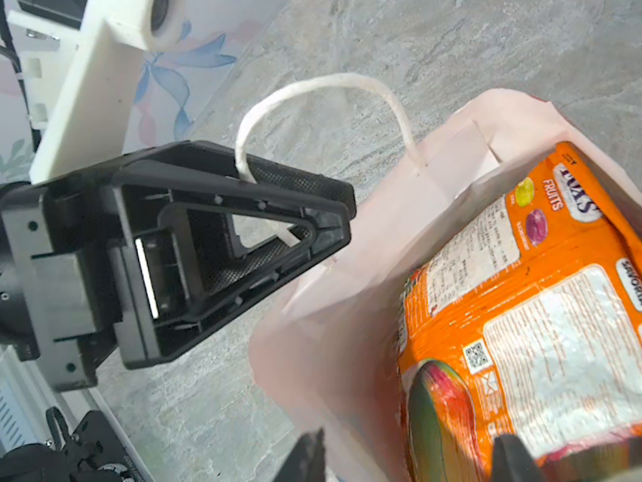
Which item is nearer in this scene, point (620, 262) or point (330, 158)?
point (620, 262)

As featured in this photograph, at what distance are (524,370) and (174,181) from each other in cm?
15.8

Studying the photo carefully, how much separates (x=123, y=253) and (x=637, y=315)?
0.19 metres

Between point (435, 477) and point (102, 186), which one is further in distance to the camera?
point (435, 477)

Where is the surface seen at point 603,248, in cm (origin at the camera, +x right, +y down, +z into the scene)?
(11.8, 0.4, 19.7)

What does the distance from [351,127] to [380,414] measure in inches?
14.91

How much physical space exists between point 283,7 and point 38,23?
1.877 ft

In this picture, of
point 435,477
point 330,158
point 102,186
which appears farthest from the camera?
point 330,158

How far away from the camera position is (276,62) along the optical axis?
68.5cm

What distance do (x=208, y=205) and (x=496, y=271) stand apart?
0.446 ft

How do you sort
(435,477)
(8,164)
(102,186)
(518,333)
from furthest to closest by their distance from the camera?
(8,164)
(435,477)
(518,333)
(102,186)

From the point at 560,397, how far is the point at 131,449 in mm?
543

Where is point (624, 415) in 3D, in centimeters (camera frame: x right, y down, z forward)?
(11.0, 5.9, 17.7)

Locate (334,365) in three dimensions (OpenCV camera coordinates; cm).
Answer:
(0.9, 5.9, 27.6)

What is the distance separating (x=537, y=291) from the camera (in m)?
0.22

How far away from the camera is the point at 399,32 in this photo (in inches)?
23.38

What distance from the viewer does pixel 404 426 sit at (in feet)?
0.89

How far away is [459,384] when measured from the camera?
0.24 m

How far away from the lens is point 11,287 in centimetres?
20.9

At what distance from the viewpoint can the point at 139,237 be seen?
0.19 m

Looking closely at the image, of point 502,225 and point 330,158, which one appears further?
point 330,158

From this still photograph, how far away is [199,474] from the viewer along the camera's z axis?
57.5 centimetres

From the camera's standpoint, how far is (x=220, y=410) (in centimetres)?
58.4
